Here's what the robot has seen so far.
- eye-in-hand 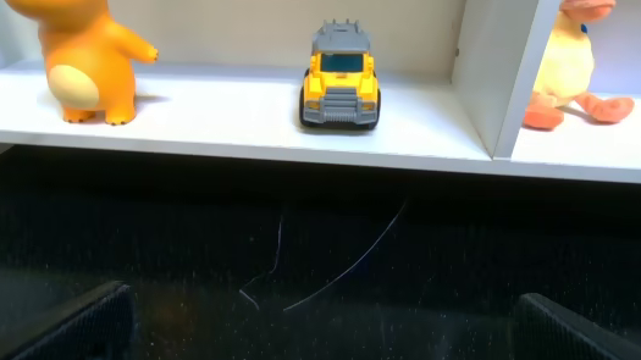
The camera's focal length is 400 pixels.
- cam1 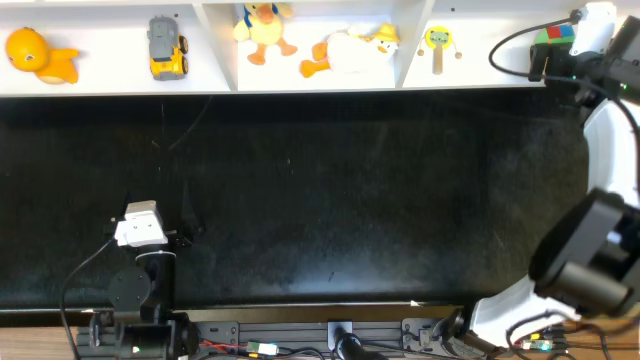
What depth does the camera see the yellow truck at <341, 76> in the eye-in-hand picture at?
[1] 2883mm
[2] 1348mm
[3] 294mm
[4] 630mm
3
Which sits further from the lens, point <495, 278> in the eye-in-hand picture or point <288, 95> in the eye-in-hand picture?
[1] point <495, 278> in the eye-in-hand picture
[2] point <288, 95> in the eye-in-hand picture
2
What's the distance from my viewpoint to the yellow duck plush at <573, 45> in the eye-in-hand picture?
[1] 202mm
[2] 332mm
2
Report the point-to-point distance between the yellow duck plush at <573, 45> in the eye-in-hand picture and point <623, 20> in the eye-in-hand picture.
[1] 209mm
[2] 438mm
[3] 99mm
3
